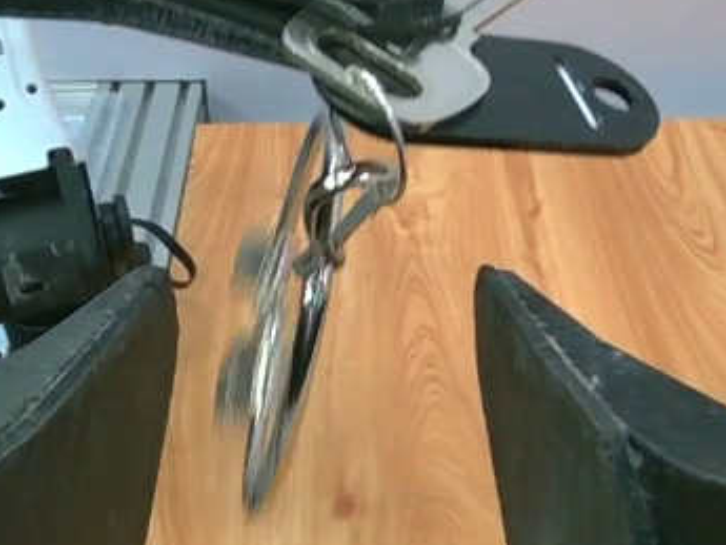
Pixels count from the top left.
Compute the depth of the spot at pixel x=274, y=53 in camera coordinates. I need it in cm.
Its depth is about 11.8 cm.

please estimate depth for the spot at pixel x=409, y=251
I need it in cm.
Depth: 62.6 cm.

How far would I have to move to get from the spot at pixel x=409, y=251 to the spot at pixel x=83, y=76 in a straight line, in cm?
roughly 34.5 cm

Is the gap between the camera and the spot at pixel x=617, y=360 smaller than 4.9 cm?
no

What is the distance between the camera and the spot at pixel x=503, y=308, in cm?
13.2 cm from the camera.

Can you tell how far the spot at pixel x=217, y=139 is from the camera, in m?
Estimated at 0.713 m.

